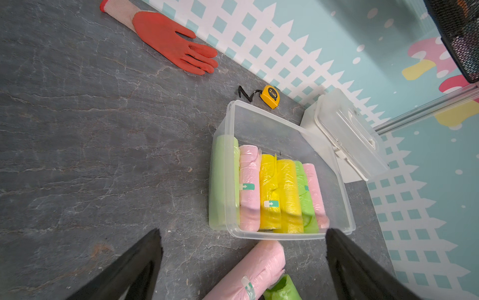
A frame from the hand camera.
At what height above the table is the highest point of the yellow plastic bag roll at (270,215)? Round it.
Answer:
Its top is 5 cm up.
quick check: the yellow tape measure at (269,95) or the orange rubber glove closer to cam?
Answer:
That's the orange rubber glove.
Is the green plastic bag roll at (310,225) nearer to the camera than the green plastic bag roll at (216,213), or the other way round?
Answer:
Closer: the green plastic bag roll at (216,213)
